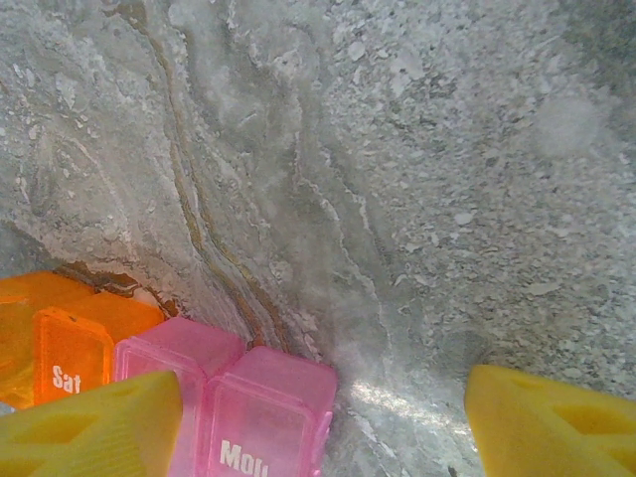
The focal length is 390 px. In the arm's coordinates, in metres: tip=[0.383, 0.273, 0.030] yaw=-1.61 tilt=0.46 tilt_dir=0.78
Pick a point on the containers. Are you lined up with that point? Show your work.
Containers: at (263, 398)
Going straight down, the gripper lands at: (323, 385)
Offset right in the picture: about -0.012 m
Offset up in the picture: about 0.000 m
Picture right, in the arm's axes = (cos(yaw), sin(yaw)) = (cos(-1.61), sin(-1.61)) = (-0.039, -0.999)
Picture up, in the arm's axes = (-sin(yaw), cos(yaw)) = (0.999, -0.039)
Move = offset right * picture right + offset up * picture up = -0.012 * (-0.039, -0.999) + 0.000 * (0.999, -0.039) = (0.000, 0.012) m
New position = tip + move = (0.383, 0.273) + (0.000, 0.012) = (0.383, 0.285) m
Distance to move = sqrt(0.000^2 + 0.012^2) = 0.012 m
Lined up (within 0.02 m)? 0.012 < 0.02, so yes
